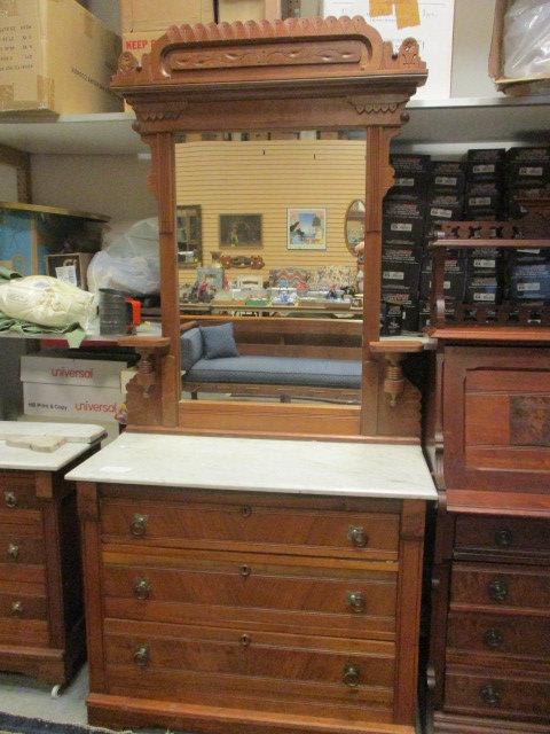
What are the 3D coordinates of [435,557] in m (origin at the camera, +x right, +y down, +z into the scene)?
(0.44, 0.52, 1.52)

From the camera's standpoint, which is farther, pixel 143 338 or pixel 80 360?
pixel 80 360

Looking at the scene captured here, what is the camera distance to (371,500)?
1494 millimetres

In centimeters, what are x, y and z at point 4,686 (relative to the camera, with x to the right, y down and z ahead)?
(-90, 106, 188)

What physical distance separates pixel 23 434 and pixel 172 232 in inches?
34.8

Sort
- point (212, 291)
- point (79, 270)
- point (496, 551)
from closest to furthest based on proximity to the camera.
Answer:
point (496, 551) < point (212, 291) < point (79, 270)

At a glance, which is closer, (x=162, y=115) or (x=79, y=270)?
(x=162, y=115)

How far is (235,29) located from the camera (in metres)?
1.64

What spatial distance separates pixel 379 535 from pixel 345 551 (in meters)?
0.10

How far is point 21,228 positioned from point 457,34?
1728mm

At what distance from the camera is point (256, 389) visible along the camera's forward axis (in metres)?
1.85

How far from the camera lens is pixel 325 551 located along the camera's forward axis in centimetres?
153

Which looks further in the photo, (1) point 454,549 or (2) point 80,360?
(2) point 80,360

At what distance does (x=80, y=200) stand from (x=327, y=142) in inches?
45.3

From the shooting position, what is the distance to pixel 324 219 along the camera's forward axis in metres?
1.73

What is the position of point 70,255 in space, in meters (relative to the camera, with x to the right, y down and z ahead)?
(-0.77, -0.42, 2.12)

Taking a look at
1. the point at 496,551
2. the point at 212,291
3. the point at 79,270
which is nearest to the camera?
the point at 496,551

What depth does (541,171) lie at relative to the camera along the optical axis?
1792 mm

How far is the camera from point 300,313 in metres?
1.79

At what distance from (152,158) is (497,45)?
1061 millimetres

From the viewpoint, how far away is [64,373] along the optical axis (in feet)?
7.18

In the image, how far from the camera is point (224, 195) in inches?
69.6

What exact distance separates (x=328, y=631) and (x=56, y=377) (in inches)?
54.1
